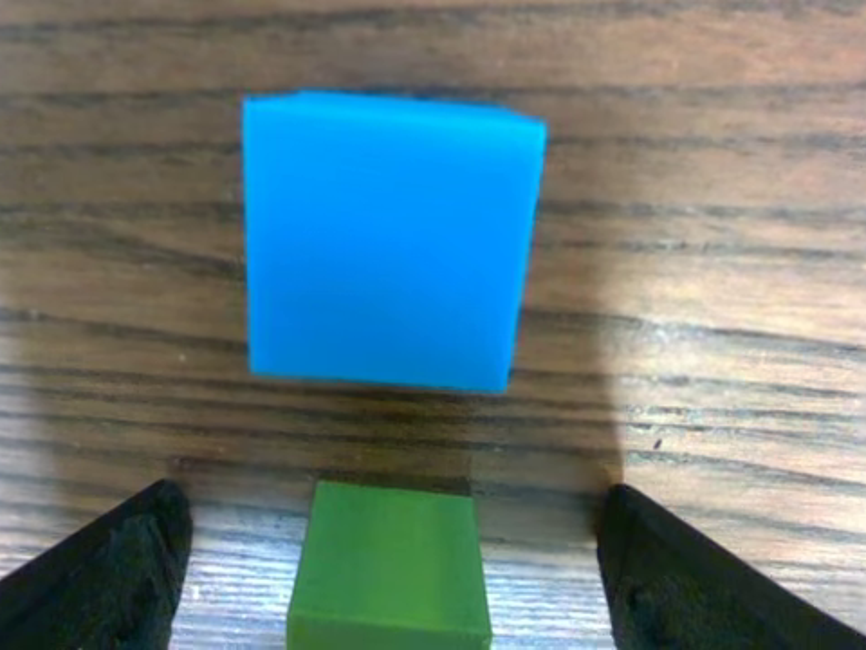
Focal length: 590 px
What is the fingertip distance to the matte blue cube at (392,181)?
0.064 metres
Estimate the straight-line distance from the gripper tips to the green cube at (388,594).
0.023 metres
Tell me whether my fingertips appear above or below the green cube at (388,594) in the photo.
above
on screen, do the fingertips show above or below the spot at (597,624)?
above
